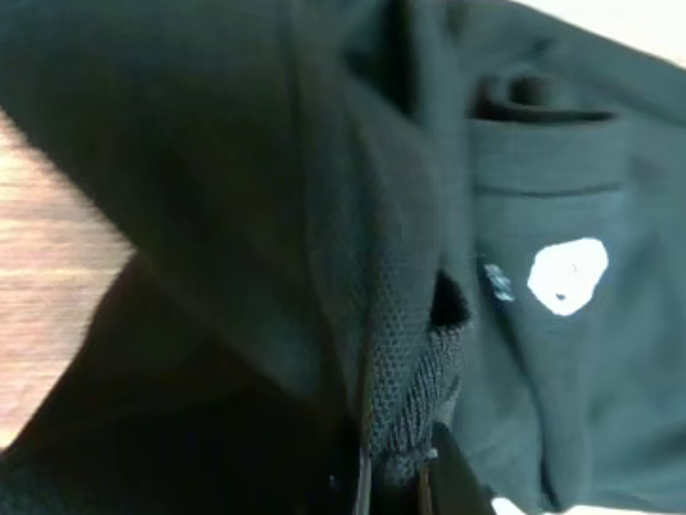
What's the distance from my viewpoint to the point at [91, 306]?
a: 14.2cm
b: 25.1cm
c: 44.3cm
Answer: b
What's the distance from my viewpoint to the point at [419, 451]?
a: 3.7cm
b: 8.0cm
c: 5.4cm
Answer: b
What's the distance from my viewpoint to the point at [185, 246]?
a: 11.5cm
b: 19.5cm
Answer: b
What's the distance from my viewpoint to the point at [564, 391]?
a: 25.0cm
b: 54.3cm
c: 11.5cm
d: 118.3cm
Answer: a
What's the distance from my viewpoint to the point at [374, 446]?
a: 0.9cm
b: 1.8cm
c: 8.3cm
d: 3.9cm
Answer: c
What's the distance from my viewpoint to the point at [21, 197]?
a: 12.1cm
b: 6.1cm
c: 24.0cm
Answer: c
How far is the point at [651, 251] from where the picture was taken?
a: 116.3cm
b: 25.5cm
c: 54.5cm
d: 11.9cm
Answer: b
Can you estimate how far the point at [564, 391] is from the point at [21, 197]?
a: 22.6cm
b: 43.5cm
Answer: a
